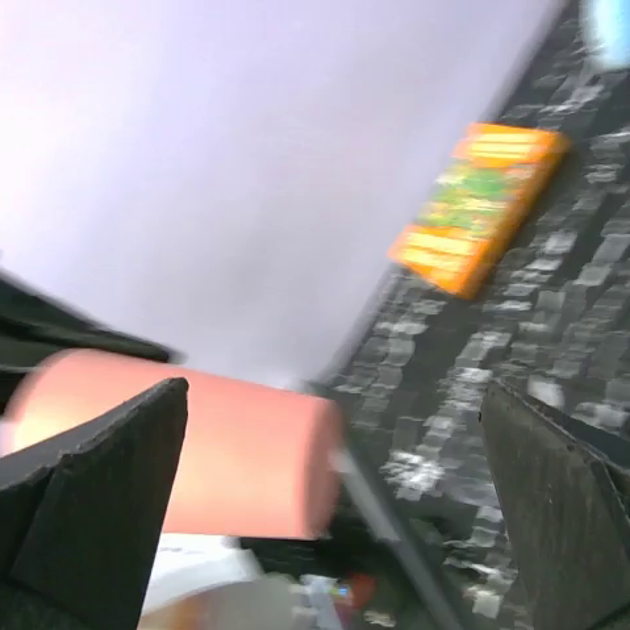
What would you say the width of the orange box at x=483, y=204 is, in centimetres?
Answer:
20.4
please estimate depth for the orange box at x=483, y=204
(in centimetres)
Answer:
59.0
